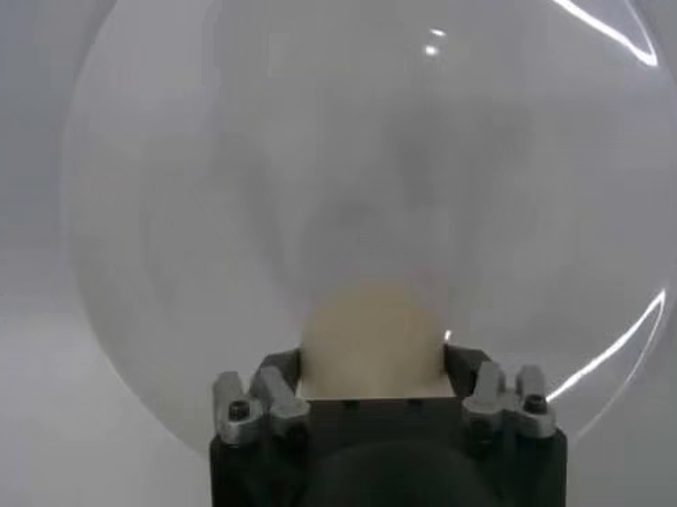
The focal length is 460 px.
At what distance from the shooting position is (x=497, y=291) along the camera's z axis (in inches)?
9.44

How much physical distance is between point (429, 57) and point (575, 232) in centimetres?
12.1

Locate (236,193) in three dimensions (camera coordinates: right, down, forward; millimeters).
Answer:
(-54, -32, 244)

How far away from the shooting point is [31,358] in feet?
0.847

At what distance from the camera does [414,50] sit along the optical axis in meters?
0.240

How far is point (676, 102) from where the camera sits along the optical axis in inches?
8.69

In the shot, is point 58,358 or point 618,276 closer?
point 618,276

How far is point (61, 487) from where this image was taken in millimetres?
257

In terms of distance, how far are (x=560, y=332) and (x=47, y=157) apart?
0.966 ft

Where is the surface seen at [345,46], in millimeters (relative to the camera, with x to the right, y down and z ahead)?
(4, -109, 241)

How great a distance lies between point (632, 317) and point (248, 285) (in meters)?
0.202

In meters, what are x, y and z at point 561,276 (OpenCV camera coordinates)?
(0.119, 0.012, 0.234)

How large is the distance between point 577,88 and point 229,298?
8.44 inches

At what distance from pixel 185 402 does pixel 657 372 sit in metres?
0.257

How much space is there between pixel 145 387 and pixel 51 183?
12.4 cm

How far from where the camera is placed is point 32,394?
258mm

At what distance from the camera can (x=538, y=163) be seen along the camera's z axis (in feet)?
0.779

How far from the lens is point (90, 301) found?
237mm

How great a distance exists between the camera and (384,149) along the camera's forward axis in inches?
9.59

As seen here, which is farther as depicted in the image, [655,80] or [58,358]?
[58,358]

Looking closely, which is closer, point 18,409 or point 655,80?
point 655,80
